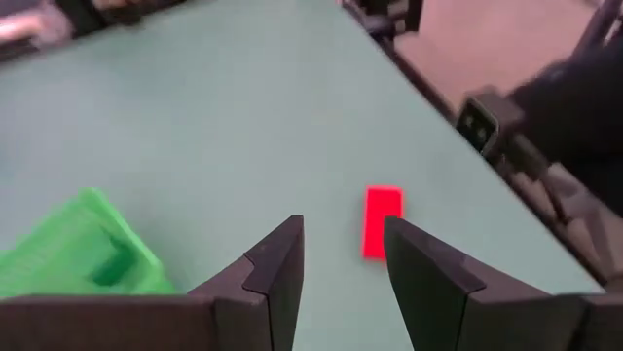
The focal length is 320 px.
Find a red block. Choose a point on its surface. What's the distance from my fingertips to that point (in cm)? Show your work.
Where the fingertips would meet: pixel (343, 233), depth: about 11.0 cm
Red block: pixel (384, 196), depth: about 27.9 cm
Forward = object depth - fingertip depth = 27.9 - 11.0 = 16.9 cm
Right of the fingertips: about 5.2 cm
Down from the fingertips: about -0.3 cm
Straight-line distance = sqrt(forward^2 + right^2 + down^2) = sqrt(16.9^2 + 5.2^2 + (-0.3)^2) = 17.7 cm
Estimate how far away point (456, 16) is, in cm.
182.9
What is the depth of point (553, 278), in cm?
23.2
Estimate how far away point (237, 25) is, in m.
0.49
